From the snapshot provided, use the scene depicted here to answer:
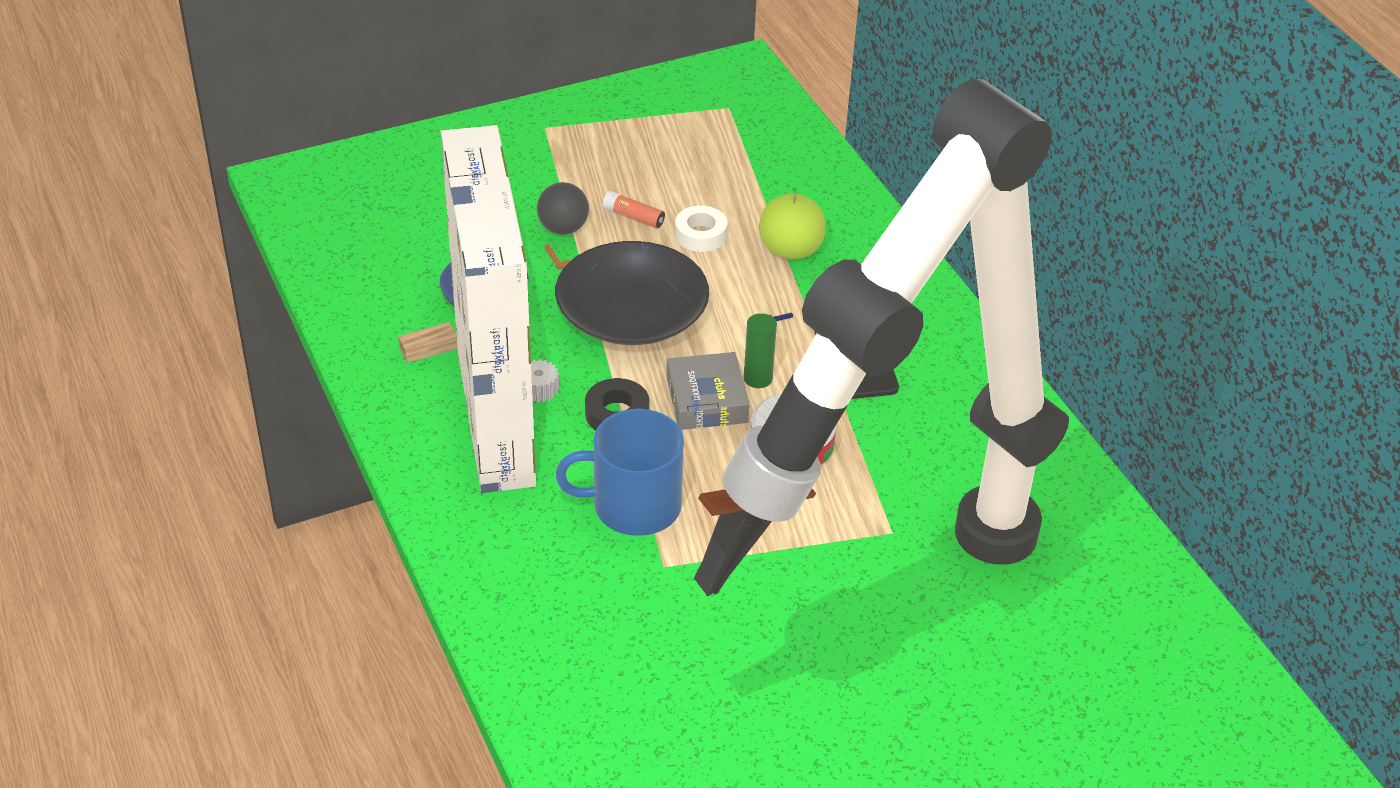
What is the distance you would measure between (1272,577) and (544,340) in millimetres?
796

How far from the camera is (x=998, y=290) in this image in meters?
1.60

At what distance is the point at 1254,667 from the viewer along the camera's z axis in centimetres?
179.5

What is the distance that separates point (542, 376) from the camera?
2009mm

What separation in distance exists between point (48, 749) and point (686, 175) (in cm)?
109.1

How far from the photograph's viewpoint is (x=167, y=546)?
8.977 feet

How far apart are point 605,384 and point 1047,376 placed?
0.62m

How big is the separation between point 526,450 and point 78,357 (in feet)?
4.47

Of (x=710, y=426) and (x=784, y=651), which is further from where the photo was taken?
(x=710, y=426)

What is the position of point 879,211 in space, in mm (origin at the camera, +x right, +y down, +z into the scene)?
(205, -209, 2251)

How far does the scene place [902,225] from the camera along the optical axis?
1.44 m

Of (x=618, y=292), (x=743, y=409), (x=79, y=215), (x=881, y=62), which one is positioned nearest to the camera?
(x=743, y=409)

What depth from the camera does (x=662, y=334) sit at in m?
2.08

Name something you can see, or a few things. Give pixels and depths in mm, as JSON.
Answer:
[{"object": "ball", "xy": [562, 208], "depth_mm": 2163}, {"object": "box", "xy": [707, 390], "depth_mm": 1994}]

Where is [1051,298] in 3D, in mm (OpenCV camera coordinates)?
(409, -111, 2292)

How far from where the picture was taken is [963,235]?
2450 mm

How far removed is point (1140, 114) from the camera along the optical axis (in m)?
2.02
